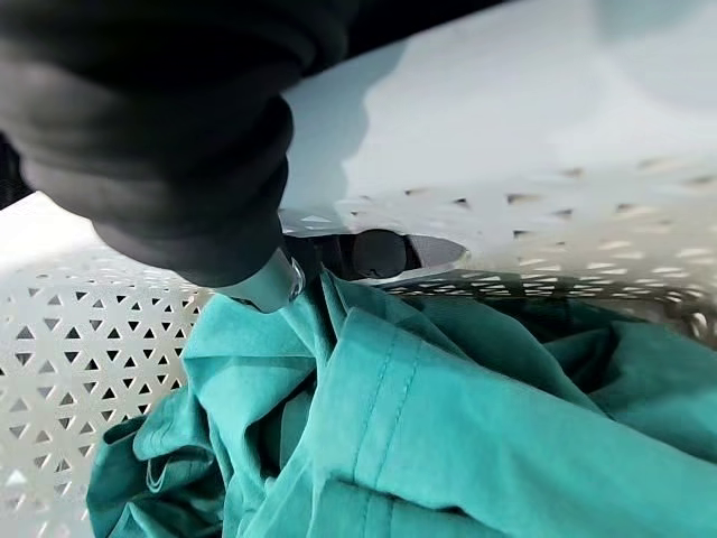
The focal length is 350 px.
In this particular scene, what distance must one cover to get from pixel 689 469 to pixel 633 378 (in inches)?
1.55

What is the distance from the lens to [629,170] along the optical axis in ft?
0.184

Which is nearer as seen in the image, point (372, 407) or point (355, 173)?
point (355, 173)

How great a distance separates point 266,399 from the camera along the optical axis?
12.8cm

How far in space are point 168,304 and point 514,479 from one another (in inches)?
7.66

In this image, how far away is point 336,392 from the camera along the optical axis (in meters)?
0.091

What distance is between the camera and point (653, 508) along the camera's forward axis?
0.074m

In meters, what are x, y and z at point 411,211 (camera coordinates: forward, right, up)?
(0.080, 0.016, 0.017)

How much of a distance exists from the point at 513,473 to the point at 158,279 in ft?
0.579

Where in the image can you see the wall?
(68, 324)

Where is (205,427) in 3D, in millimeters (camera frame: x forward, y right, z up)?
(160, -61, -63)

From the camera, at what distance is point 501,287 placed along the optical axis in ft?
0.457

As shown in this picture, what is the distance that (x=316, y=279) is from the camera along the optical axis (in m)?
0.110

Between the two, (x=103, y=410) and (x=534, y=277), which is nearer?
(x=534, y=277)

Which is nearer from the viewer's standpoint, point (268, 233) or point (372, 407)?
point (268, 233)

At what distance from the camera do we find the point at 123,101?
38 mm

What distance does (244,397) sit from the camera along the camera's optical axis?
130mm

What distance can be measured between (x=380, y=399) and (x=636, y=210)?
6.7 cm
